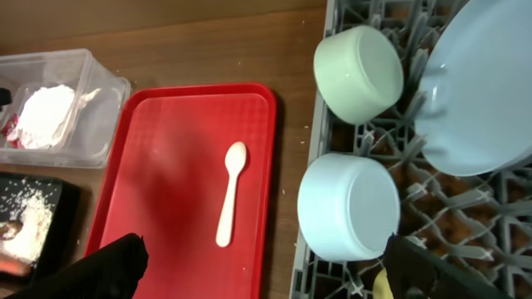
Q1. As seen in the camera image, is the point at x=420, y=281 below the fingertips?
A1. yes

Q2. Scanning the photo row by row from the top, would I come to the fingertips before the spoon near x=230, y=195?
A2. no

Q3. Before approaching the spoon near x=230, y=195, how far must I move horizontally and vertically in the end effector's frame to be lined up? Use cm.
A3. 5.1 to the left, then 16.0 down

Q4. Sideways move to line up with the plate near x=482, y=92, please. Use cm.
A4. 22.4 to the right

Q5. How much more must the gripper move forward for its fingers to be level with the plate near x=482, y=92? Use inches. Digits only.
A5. 8.0

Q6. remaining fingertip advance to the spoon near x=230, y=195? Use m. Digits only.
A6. 0.265

